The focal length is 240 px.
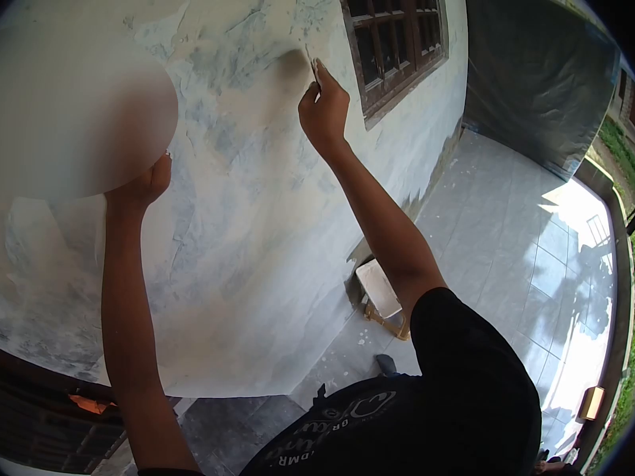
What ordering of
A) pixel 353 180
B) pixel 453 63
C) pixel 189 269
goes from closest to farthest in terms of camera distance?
pixel 353 180 < pixel 189 269 < pixel 453 63

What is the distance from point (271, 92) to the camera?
0.350 m

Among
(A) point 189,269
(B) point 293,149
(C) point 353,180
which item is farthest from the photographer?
(B) point 293,149

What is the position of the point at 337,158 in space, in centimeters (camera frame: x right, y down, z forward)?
(3.0, -11.2, 33.2)

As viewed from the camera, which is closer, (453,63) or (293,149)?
(293,149)

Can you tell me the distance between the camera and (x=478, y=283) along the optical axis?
142.4 cm

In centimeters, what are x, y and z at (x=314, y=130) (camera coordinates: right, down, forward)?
(-0.2, -15.3, 32.4)

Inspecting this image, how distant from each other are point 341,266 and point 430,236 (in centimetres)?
107.9

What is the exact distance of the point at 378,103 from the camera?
0.675 metres

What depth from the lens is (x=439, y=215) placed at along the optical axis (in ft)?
5.819

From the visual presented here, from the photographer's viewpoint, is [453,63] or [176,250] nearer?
[176,250]

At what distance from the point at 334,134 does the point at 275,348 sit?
77.9 cm

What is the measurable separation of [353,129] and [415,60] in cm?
57.5

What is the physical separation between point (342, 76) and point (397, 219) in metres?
0.365

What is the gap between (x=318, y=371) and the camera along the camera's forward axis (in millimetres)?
1365

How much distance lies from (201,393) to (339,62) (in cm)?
96.6

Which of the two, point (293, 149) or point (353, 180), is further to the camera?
point (293, 149)

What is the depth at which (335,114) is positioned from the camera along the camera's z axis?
12.04 inches

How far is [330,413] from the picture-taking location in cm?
31.3

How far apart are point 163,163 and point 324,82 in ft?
0.772

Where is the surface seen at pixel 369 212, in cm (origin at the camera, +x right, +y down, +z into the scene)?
(7.4, -3.6, 33.6)

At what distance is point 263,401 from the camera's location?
4.338ft

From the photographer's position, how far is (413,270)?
317mm
